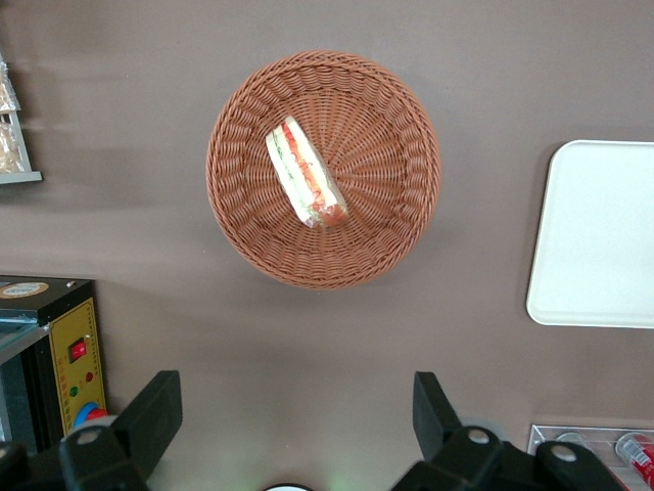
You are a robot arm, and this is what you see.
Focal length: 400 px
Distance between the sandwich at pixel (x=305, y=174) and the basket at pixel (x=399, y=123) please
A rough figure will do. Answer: Around 0.15 metres.
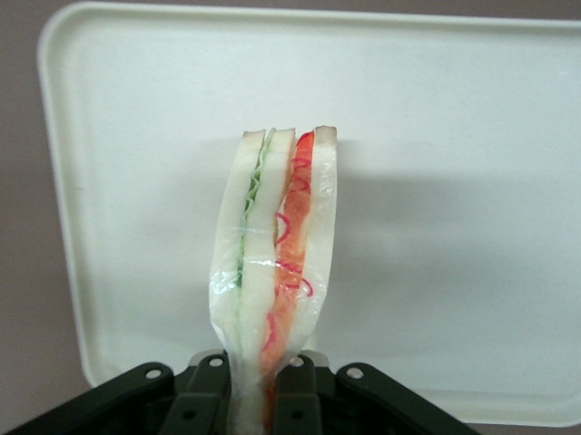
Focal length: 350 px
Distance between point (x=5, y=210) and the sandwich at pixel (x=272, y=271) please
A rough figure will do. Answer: Around 0.22 metres.
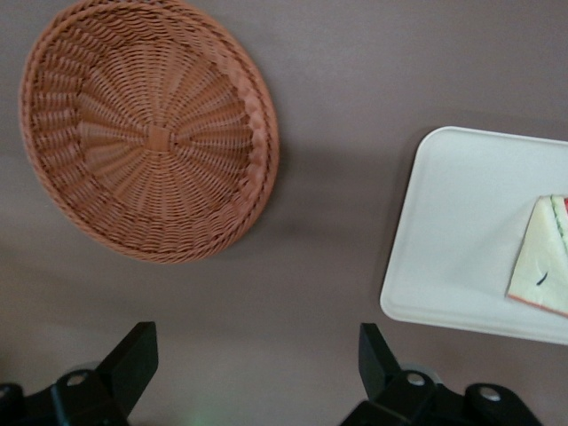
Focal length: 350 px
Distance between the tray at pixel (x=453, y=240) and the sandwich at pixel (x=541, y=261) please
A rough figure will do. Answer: Around 0.10 metres.
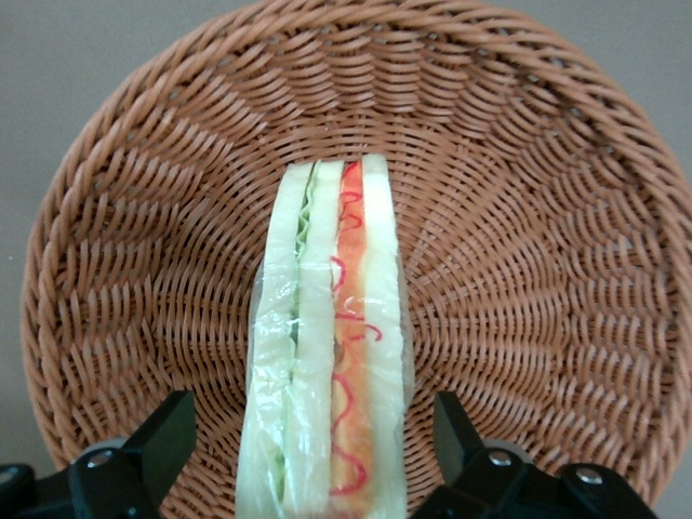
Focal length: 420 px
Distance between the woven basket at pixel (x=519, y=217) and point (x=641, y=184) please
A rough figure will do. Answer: Around 0.05 metres.
